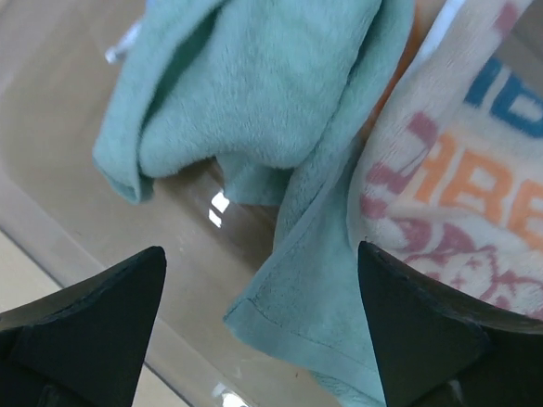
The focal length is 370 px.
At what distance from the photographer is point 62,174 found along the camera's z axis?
0.233 m

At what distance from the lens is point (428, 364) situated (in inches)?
3.28

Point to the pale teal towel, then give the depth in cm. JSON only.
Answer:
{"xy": [254, 74], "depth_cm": 12.6}

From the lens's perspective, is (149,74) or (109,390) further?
(149,74)

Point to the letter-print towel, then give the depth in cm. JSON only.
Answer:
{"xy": [476, 195], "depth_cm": 19.6}

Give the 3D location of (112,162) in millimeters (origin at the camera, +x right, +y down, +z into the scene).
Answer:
(-68, -18, 158)

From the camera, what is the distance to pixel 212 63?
0.128 meters

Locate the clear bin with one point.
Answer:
(39, 148)

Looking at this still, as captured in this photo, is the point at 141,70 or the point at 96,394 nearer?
the point at 96,394

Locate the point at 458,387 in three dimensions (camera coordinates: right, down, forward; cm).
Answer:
(3.6, 3.6, 6.9)

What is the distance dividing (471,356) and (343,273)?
125 mm

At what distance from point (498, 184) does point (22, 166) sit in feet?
0.938

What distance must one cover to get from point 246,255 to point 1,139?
0.173 metres

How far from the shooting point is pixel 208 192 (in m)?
0.229

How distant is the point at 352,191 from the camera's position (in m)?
0.163

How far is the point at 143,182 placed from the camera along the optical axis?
0.165m

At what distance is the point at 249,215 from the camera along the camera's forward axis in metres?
0.229

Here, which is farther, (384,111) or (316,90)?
(384,111)

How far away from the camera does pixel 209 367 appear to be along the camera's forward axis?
0.781 feet

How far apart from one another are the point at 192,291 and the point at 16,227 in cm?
12.2
